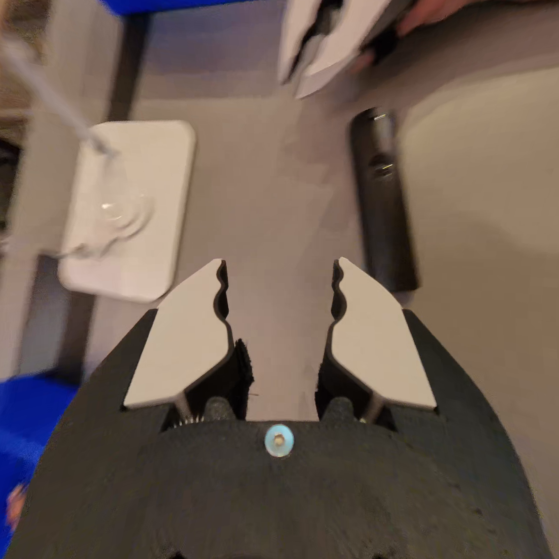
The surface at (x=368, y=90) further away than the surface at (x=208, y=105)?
Nope.

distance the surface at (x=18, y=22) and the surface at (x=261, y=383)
278.6 cm.

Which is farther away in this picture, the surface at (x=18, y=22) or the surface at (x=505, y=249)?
The surface at (x=18, y=22).

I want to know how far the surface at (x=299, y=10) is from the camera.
18.7 cm.

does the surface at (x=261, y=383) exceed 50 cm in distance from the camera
Nope.

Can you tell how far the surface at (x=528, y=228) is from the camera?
20.6 cm.

